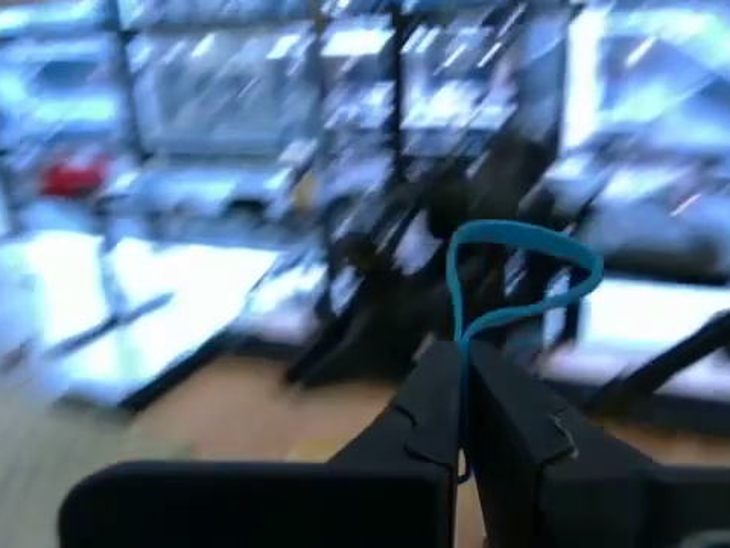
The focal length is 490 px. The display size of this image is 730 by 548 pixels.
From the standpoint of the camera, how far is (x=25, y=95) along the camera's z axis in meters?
3.673

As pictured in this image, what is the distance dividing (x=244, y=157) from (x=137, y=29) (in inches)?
40.88

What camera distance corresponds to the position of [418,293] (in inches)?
14.44

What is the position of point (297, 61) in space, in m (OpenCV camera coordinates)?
(-0.406, -1.298, 3.070)

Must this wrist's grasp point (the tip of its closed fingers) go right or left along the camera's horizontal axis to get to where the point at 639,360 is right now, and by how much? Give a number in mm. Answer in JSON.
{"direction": "right", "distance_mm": 302}

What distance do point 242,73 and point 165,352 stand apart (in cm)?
179.5

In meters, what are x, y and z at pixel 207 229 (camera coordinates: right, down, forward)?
(-1.020, -0.293, 3.339)

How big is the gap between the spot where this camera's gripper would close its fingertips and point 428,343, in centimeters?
25.2

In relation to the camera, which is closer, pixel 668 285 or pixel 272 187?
pixel 668 285

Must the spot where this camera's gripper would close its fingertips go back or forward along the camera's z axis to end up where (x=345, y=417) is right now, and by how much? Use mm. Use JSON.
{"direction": "forward", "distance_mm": 451}

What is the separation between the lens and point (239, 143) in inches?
130.20

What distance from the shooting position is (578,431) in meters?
0.063

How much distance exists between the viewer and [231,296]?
310.3 cm

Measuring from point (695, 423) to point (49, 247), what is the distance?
14.691 ft

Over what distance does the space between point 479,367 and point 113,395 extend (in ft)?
2.013

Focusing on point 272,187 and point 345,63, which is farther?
point 272,187

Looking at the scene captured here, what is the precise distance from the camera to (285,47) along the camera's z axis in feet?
10.081

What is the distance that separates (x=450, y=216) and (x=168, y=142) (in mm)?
3474

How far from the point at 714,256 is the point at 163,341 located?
97.15 inches

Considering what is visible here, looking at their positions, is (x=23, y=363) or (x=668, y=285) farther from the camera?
(x=23, y=363)

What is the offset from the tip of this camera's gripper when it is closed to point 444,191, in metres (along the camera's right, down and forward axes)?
(0.044, -0.086, 0.283)

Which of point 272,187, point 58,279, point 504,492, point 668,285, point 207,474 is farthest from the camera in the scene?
point 58,279

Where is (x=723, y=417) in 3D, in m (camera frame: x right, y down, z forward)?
(0.385, 0.155, 0.488)

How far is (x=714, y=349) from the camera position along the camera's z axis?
452 mm

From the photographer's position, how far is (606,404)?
1.679ft

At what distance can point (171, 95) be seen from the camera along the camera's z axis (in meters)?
3.374

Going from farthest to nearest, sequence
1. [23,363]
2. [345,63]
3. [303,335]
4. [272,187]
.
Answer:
[272,187] > [345,63] > [23,363] > [303,335]
